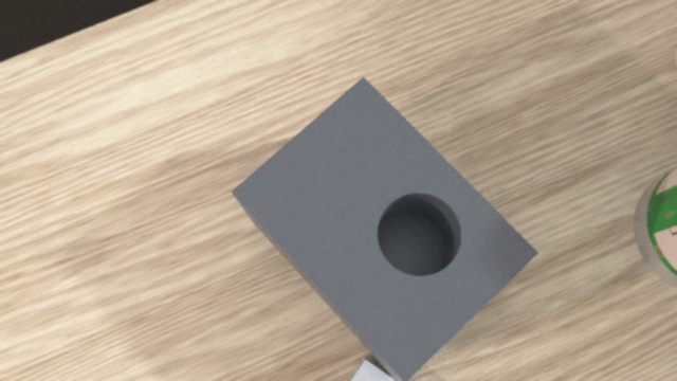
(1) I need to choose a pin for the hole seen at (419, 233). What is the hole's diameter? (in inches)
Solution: 1.3 inches
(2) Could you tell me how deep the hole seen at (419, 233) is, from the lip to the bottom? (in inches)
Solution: 1.7 inches
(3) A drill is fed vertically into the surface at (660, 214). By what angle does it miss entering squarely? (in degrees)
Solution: 90 degrees
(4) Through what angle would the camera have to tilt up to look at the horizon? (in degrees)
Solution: 77 degrees
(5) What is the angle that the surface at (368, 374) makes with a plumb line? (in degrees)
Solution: 90 degrees
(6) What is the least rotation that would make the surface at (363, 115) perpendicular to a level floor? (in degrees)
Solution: 90 degrees
